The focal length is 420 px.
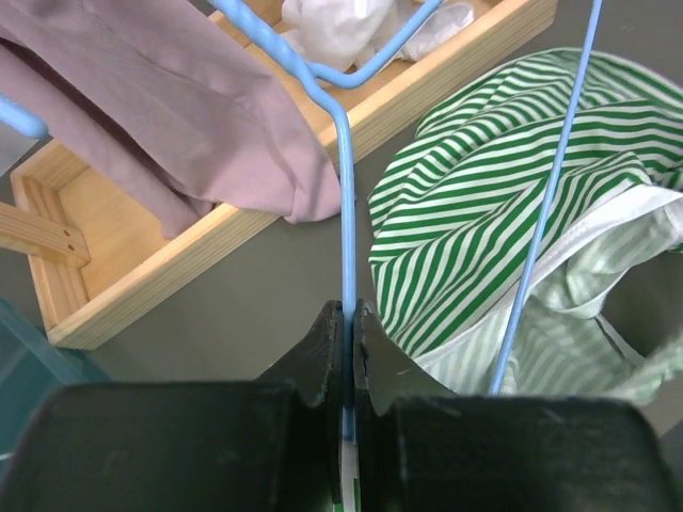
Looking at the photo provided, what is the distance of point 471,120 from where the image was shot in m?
0.34

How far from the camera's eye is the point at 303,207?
36.4cm

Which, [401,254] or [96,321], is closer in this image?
[401,254]

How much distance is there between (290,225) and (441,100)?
188mm

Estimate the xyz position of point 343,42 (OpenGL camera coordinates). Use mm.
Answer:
(-3, 183, -354)

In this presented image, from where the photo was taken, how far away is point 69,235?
18.31 inches

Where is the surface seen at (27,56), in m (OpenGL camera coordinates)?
(-0.220, 0.138, -0.284)

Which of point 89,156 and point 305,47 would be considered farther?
point 305,47

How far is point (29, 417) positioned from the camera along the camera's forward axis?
0.44 m

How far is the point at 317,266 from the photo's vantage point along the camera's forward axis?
1.285ft

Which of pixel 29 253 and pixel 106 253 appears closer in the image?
pixel 29 253

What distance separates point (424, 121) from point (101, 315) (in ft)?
1.17

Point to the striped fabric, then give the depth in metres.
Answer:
(480, 203), 0.305 metres

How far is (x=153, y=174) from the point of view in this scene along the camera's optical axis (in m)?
0.38

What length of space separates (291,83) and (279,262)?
0.20 metres

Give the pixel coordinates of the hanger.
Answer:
[345, 213]

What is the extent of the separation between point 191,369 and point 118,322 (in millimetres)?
96

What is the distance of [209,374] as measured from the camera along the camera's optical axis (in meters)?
0.39

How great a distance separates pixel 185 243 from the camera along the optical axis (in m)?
0.38
